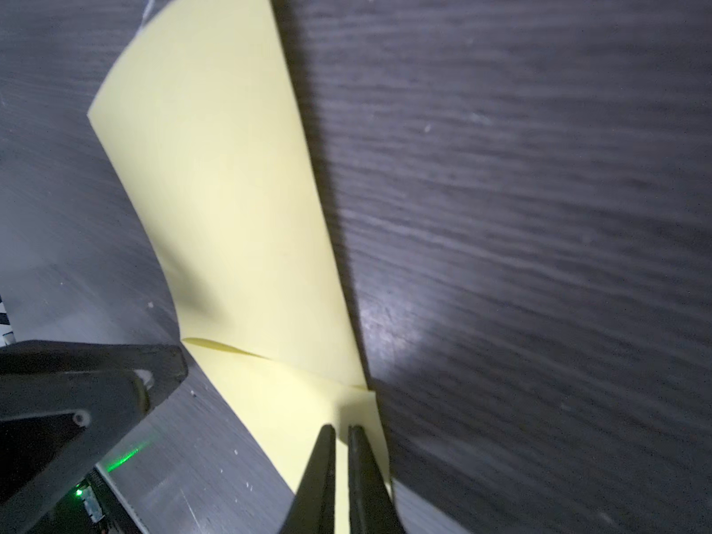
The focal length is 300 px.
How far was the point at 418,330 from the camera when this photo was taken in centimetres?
7.5

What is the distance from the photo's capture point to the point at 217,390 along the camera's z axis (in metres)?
0.133

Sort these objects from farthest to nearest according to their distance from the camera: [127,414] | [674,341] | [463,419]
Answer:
[127,414] > [463,419] > [674,341]

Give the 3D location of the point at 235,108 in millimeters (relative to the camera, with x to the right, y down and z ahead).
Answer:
(-32, -40, 79)

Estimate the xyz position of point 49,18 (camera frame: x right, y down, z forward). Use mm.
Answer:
(-133, -101, 125)

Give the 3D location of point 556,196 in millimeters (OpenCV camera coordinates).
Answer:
(35, -12, 54)

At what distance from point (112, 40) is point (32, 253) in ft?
0.777

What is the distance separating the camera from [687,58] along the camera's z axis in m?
0.043

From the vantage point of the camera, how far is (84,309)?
0.203 metres

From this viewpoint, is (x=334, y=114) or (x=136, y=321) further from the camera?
(x=136, y=321)

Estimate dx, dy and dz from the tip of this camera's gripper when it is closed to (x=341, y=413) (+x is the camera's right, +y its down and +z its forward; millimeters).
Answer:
(0, -7, 1)

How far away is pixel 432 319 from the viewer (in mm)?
72

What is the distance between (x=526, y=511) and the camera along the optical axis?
7.2 cm

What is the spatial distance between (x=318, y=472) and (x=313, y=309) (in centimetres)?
4.0

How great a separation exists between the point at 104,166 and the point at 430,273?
0.153m

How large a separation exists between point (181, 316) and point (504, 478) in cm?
13.3

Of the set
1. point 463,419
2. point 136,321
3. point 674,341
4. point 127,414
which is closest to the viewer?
point 674,341

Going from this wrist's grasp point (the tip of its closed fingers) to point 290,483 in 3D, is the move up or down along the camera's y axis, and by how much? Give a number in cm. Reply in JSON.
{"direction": "down", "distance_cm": 3.3}

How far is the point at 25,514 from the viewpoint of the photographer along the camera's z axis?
84mm

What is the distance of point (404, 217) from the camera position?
6.9cm

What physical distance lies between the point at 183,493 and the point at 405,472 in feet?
0.619

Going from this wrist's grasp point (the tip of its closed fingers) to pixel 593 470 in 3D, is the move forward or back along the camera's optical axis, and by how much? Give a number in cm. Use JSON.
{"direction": "back", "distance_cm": 3.1}

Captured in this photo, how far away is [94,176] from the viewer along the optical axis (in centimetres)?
14.1

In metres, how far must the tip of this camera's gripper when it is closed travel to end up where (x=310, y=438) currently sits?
0.019

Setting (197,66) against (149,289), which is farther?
(149,289)

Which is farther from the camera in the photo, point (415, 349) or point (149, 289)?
point (149, 289)

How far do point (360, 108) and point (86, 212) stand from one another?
176 mm
